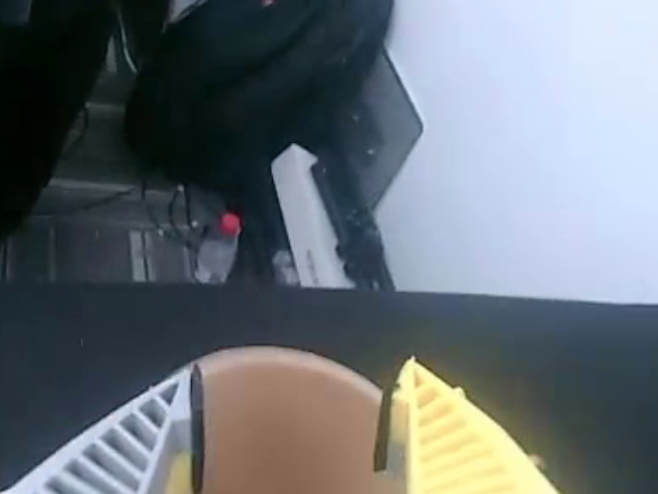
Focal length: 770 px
Determine whether the surface at 550,159 is positioned at a distance of less than 50 inches from the camera.
Answer:
Yes
Give me the depth of the surface at 76,307. Round it.
Answer:
The surface at 76,307 sits about 16 inches away.
Work out how far the surface at 657,171 is from the camera's viewpoint. Round it.
Answer:
It's about 31 inches away.
The surface at 478,29 vs the surface at 91,218, which is nearer the lens?
Answer:
The surface at 478,29 sits closer.
Compute the depth of the surface at 638,430 in camera coordinates. Round it.
Answer:
The surface at 638,430 sits about 20 inches away.
